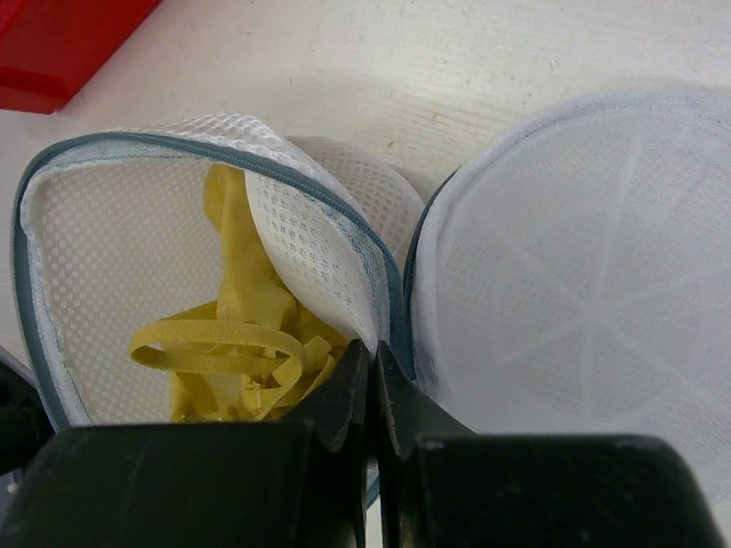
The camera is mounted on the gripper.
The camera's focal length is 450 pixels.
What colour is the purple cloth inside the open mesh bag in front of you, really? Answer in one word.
Yellow
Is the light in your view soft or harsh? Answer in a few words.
Soft, fairly even light
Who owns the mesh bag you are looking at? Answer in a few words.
Can't tell from the photo
depth from camera for the unzipped laundry bag at (103, 263)
Answer in cm.
About 18.5 cm.
How far is the spot at (367, 114) to the unzipped laundry bag at (103, 263) (cm)?
About 14.8 cm.
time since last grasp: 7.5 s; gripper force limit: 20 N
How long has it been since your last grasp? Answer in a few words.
7.5 s
